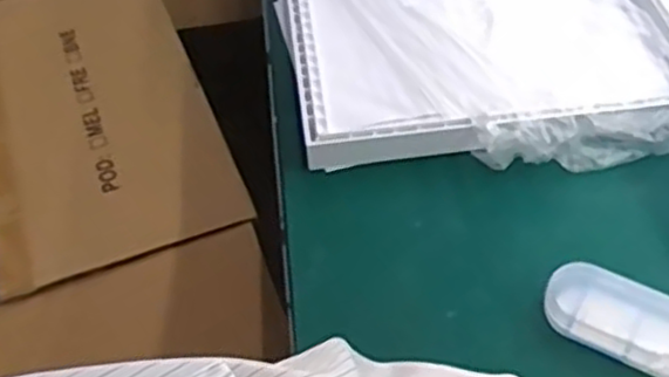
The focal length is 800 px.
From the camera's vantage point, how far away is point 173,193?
735mm

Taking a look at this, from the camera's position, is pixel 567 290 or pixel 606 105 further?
pixel 606 105

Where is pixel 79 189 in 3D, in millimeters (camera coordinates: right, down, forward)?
(-225, -1, 750)

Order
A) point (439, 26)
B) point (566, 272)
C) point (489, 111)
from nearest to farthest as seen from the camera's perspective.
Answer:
point (566, 272) < point (489, 111) < point (439, 26)

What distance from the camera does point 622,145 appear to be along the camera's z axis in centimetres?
56.9

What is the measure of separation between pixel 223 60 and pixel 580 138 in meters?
0.652

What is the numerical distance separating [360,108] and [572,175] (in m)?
0.173

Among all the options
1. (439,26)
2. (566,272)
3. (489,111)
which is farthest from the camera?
(439,26)

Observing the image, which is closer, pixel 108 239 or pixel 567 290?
pixel 567 290

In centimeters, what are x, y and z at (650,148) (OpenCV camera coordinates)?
(23.4, -2.9, 56.9)

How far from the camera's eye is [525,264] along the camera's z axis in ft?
1.738

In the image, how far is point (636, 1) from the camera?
26.35 inches

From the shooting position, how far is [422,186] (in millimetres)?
578

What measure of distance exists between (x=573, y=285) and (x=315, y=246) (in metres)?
0.173

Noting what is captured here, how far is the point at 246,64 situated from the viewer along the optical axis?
111.5 centimetres

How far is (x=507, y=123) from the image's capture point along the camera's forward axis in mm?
566

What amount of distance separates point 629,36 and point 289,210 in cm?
32.2

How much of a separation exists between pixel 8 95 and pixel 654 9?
62.7cm

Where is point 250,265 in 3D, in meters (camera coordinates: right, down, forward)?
(-0.071, 0.065, 0.713)

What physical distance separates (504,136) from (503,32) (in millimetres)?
150

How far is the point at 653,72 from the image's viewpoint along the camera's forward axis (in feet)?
1.997

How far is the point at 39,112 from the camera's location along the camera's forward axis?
82.9 cm

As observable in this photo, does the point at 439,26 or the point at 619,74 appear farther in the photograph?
the point at 439,26
